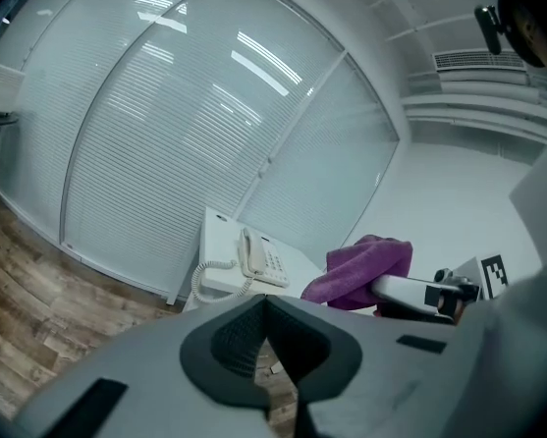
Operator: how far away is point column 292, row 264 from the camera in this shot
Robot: 745 millimeters
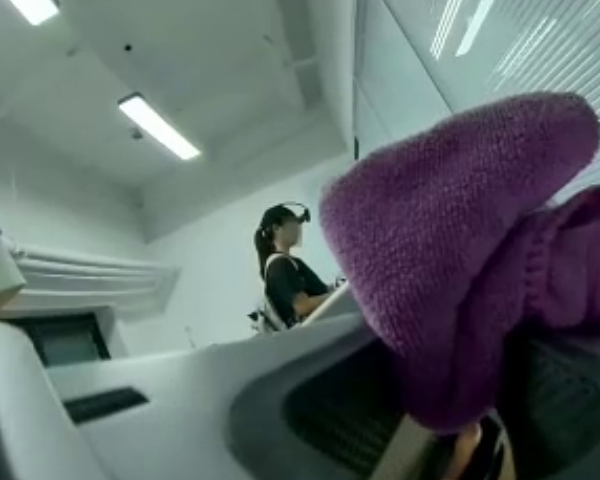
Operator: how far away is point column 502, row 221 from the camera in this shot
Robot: 76 millimeters
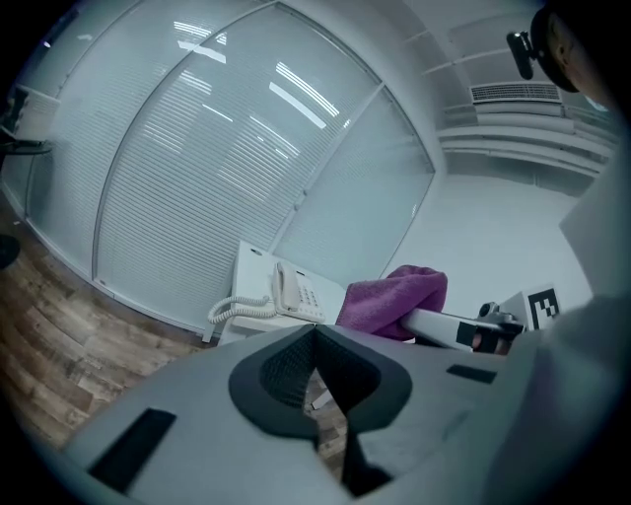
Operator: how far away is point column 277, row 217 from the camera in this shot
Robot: 838 millimeters
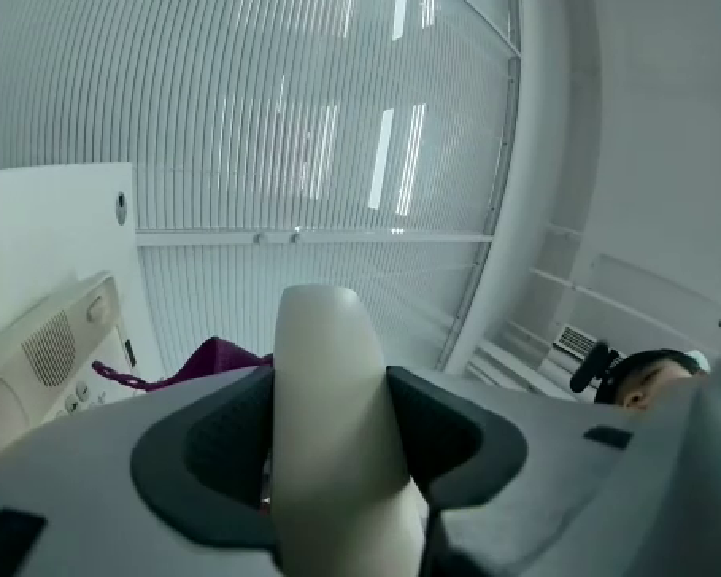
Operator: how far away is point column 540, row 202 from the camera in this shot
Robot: 1515 millimeters
